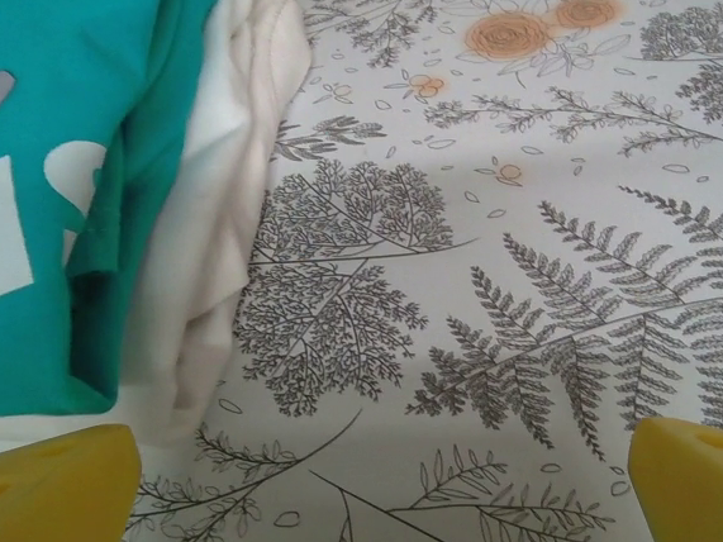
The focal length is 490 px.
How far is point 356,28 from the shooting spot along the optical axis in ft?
0.868

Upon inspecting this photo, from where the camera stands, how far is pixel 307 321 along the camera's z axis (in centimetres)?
16.8

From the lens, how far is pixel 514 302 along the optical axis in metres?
0.158

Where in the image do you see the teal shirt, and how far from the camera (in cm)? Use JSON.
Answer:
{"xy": [53, 150], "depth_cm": 10.8}

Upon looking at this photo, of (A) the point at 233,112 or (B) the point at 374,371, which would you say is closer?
(B) the point at 374,371

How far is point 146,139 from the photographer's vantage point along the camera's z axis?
0.149 metres

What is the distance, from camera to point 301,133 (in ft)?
0.731

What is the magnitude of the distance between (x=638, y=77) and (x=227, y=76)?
0.171 m

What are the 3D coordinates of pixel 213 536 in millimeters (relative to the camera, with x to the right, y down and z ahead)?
(-40, 72, 135)

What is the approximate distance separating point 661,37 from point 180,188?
21.9 centimetres

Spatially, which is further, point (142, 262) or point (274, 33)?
point (274, 33)

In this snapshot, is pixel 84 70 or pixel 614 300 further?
pixel 614 300

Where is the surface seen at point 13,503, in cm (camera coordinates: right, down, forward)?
(-4.7, 3.1, 6.7)

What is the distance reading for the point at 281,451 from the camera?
0.145 m

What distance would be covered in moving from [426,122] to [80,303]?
15.3 centimetres

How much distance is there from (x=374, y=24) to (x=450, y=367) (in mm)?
199

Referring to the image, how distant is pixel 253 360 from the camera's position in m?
0.163

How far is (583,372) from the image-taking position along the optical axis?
14.2cm
